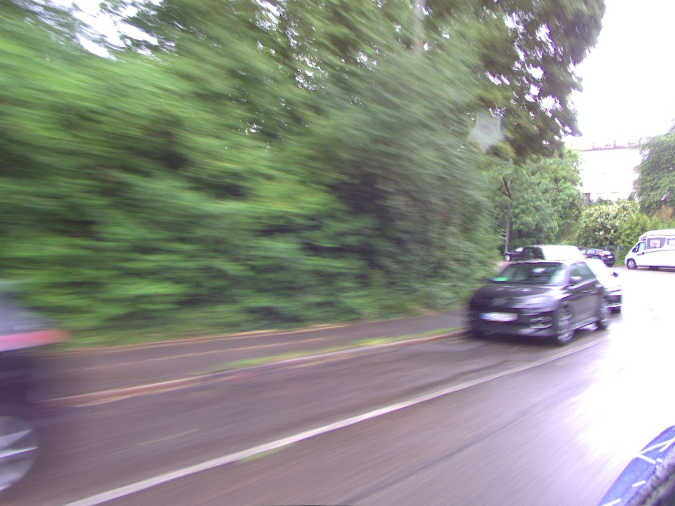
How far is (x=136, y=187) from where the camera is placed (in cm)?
640

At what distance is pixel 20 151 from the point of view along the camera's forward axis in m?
5.50

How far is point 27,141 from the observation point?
5.34 meters

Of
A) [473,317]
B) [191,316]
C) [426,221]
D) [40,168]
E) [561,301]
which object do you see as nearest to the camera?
[40,168]

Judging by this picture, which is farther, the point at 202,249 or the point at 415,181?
the point at 415,181

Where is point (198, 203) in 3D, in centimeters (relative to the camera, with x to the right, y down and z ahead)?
(-226, -78, 668)

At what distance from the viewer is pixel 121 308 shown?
600cm

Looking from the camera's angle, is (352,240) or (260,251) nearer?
(260,251)

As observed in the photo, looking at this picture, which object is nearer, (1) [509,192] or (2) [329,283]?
(2) [329,283]

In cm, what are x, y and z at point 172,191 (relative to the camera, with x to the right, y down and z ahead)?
(-248, -90, 617)

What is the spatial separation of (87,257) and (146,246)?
86 cm

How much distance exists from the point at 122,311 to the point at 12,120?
2.85 meters

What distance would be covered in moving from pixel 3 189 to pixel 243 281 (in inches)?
149

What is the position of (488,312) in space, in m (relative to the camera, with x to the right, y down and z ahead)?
(2.78, 1.06, 7.94)

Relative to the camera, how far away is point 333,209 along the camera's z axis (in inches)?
337

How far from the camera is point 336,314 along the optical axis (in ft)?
28.8

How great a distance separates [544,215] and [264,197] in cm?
4593

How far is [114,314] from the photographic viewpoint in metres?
6.45

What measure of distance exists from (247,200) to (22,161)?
132 inches

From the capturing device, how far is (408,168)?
25.1 feet

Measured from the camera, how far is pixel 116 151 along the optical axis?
5.98 metres

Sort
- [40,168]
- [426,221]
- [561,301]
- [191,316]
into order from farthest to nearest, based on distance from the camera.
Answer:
[426,221]
[561,301]
[191,316]
[40,168]

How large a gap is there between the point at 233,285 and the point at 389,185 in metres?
3.41
